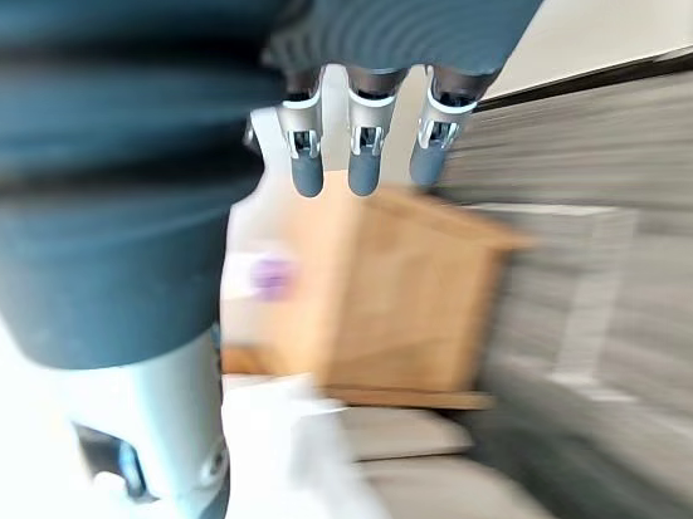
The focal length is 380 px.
- the spot at pixel (645,459) vs the spot at pixel (536,318) farther: spot at pixel (536,318)
- the spot at pixel (676,470) range from camera (centimetres): 44.5
- depth reading for the spot at pixel (591,289) (centimetres): 58.2
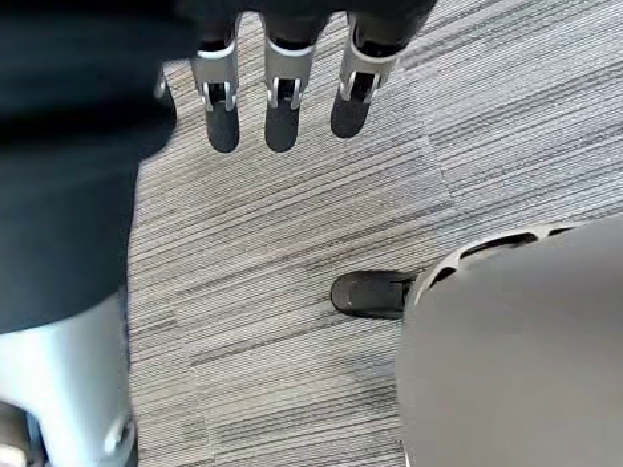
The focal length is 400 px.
- the spot at pixel (570,349) vs the spot at pixel (133,397) farther: spot at pixel (133,397)
- the spot at pixel (5,453) range from camera (centimetres): 6.4
- depth reading for the spot at pixel (332,170) (centimetres): 52.0
